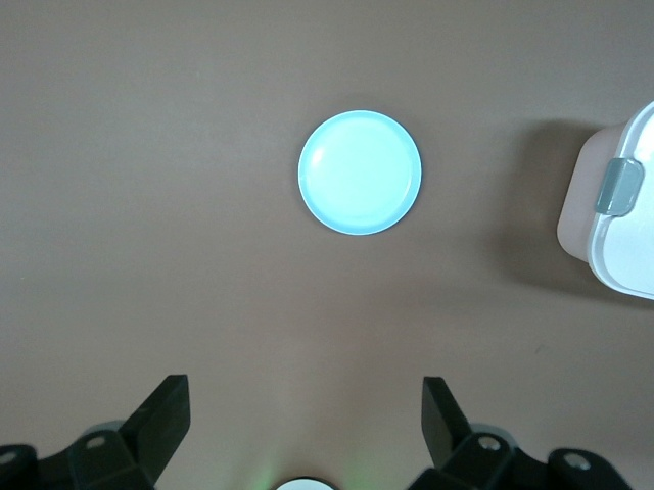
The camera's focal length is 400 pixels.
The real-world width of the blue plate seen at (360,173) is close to 18 centimetres.
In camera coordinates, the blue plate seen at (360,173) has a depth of 61 centimetres.
